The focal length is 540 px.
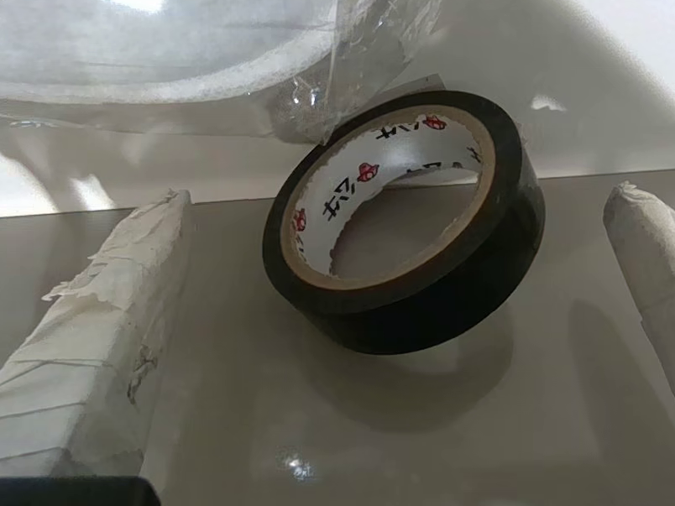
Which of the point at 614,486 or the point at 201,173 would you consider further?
the point at 201,173

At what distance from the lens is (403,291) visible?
4.47 inches

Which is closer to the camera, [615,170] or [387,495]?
[387,495]

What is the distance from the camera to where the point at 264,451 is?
0.131 m

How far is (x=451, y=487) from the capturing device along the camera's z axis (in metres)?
0.119

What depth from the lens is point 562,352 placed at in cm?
13.6

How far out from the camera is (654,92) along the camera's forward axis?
15.2 cm

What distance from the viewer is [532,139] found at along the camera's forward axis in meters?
0.167

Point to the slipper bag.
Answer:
(339, 60)

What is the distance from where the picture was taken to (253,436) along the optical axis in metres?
0.134

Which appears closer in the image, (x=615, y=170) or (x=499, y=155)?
(x=499, y=155)

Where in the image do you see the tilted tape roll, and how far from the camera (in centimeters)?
(402, 217), 17.0 centimeters

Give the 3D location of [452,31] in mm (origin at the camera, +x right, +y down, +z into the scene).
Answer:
(31, -59, 141)

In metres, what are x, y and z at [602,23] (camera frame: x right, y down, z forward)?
(0.070, -0.060, 0.138)

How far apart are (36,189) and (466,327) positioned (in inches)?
6.02

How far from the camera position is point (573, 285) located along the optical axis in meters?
0.149

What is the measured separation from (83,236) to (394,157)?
0.357 ft

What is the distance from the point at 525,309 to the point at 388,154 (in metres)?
0.059

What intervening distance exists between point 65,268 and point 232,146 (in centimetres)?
6.7
